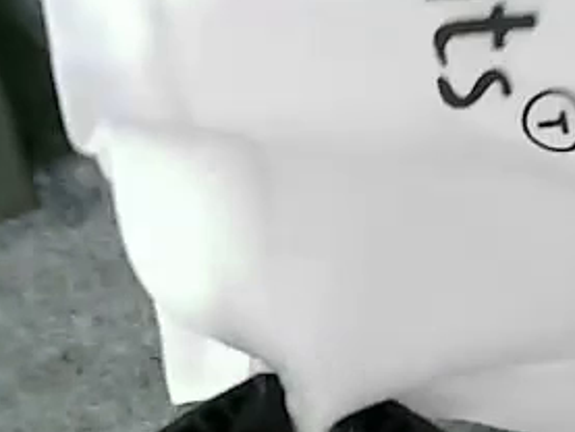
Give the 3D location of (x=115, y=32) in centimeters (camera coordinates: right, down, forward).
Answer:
(-2.7, -2.9, 15.0)

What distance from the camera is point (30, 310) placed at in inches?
7.48

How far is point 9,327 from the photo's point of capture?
192 millimetres

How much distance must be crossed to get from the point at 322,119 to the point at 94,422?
0.288 ft

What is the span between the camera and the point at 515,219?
6.11 inches

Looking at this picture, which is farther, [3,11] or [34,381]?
[34,381]

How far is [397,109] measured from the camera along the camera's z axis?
0.502ft

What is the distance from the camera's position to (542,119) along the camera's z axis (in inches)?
5.94

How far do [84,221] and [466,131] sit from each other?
75 mm

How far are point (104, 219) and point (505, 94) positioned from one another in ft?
0.26

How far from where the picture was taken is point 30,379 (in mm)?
197

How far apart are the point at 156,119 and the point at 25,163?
0.076ft

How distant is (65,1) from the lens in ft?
0.49

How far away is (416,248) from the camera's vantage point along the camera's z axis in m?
0.16

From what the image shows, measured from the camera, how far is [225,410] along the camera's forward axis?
4.75 inches

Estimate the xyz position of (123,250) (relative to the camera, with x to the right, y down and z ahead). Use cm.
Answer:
(-3.1, 0.7, 18.3)

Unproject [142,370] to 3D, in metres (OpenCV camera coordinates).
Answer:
(-0.030, 0.032, 0.194)
